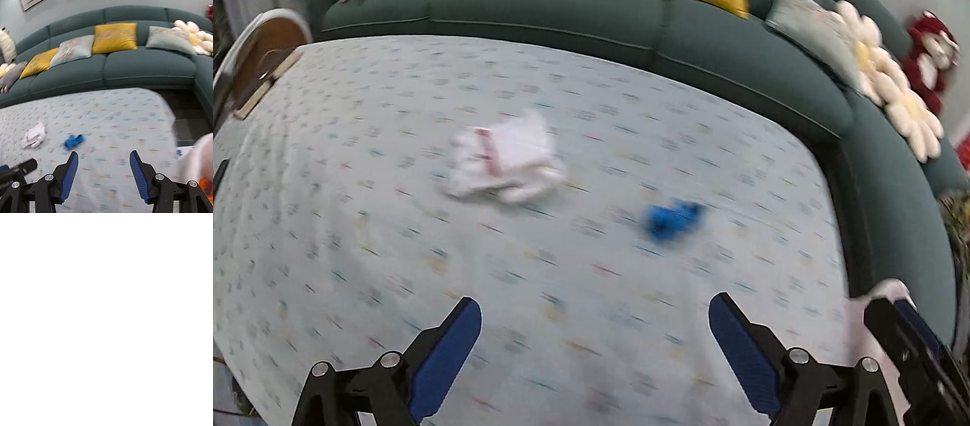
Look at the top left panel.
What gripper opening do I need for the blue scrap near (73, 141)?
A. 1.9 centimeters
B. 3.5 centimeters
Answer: B
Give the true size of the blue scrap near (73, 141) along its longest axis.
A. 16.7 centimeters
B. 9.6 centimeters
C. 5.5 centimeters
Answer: C
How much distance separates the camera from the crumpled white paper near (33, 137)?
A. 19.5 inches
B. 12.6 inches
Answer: B
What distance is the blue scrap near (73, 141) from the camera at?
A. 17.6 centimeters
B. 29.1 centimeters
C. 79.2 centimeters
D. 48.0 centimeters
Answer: B
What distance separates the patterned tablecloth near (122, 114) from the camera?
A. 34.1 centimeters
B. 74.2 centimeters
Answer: A
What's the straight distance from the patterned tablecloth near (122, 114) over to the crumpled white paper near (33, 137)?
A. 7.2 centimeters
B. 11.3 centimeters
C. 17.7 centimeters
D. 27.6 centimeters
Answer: D
